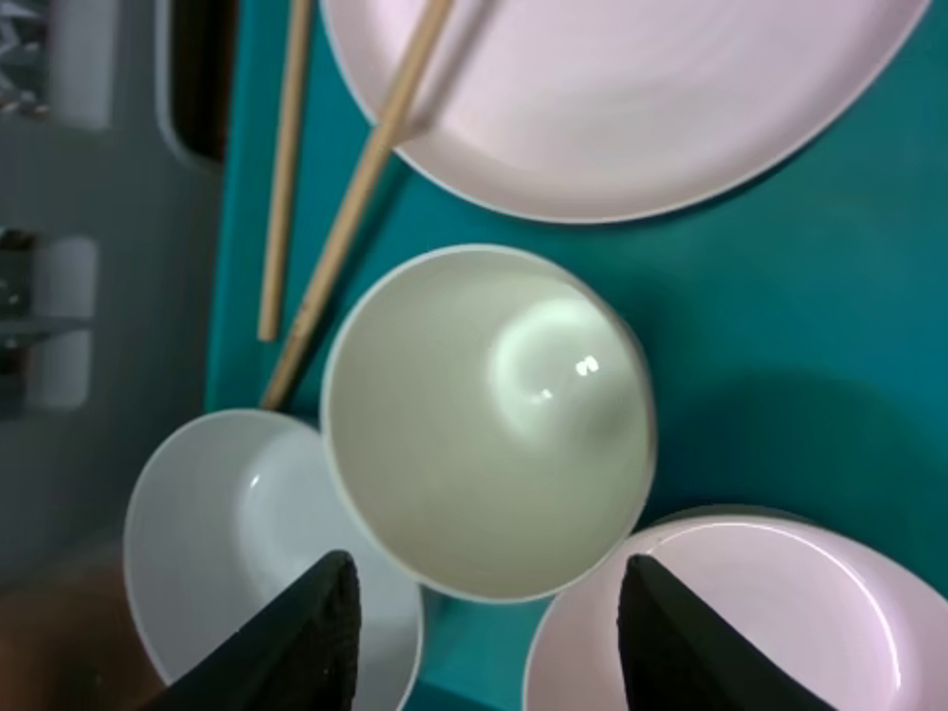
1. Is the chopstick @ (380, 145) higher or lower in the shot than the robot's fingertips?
higher
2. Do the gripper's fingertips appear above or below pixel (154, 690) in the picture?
above
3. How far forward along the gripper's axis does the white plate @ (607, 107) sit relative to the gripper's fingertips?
14.4 cm
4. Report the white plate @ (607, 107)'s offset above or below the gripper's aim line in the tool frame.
5.8 cm up
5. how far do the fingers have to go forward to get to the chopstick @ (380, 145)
14.1 cm
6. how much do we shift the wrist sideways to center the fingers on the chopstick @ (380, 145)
3.5 cm left
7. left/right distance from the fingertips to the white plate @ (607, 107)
3.7 cm right
